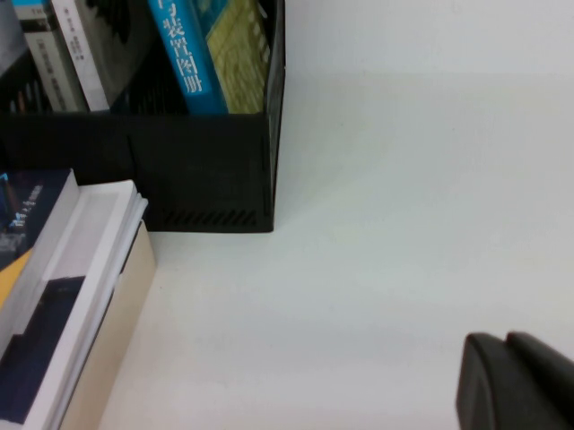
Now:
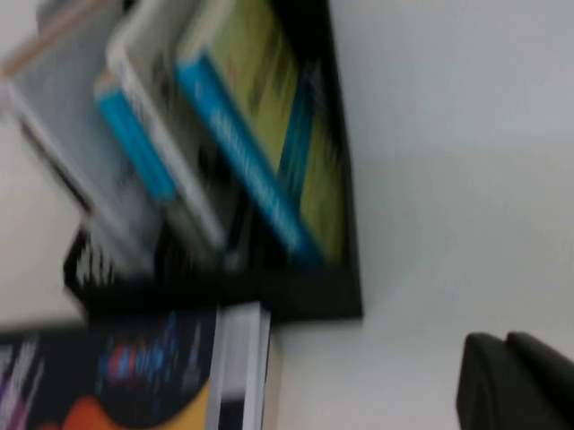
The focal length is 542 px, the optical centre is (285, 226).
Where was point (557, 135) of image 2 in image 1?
[506, 68]
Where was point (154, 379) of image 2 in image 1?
out of view
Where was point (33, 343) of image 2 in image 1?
out of view
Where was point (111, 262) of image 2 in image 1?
out of view
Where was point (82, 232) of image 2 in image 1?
out of view
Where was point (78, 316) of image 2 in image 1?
out of view
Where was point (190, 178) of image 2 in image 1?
out of view
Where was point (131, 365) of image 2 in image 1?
out of view
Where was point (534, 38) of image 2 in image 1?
out of view
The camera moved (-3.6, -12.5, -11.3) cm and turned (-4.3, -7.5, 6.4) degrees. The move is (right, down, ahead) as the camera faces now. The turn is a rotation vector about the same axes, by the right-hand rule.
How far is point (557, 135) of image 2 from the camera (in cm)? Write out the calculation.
Match in image 1: (506, 68)
Lens distortion: small
Corrected for the turn = (506, 68) rotated by (4.3, 7.5, -6.4) degrees = (578, -19)
Parallax in y = -19 - 135 = -154 px
Pixels from centre = -19 - 226 = -245 px
Depth = (focal length * move down - pixels from centre * move ahead) / parallax = (542 * (-12.5) - (-245) * (-11.3)) / (-154) = (-6775 - 2768.5) / (-154) = -9543.5 / (-154) = 62.0 cm
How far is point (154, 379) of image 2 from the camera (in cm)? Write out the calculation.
Match in image 1: out of view, so can't triangulate
Depth ≈ 43.3 cm
